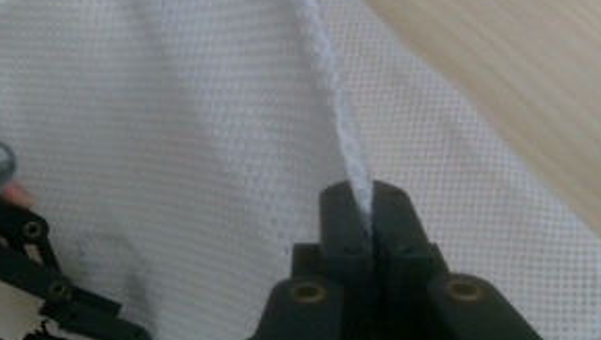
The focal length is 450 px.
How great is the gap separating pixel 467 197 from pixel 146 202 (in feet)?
0.481

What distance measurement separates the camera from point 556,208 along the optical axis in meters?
0.208

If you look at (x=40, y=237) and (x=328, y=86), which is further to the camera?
(x=40, y=237)

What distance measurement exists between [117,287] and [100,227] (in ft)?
0.090

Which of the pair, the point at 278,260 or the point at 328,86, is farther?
the point at 278,260

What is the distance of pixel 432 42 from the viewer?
0.789ft

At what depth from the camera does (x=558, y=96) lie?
0.740ft

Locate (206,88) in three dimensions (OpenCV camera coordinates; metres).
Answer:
(-0.034, -0.030, 0.169)

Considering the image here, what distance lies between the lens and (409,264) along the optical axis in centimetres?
7.5

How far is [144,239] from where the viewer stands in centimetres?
19.3

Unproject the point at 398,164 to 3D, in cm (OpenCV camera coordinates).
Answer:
(4.9, -0.2, 22.1)

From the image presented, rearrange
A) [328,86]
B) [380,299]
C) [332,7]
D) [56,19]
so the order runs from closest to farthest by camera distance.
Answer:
[380,299], [328,86], [56,19], [332,7]

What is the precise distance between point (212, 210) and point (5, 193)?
0.069 metres

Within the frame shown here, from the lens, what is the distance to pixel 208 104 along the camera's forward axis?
0.554 ft

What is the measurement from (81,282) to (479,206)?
18.7cm

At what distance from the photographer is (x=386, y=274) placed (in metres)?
0.078

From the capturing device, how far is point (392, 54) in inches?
9.44

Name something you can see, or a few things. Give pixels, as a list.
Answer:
- cloth (170, 73)
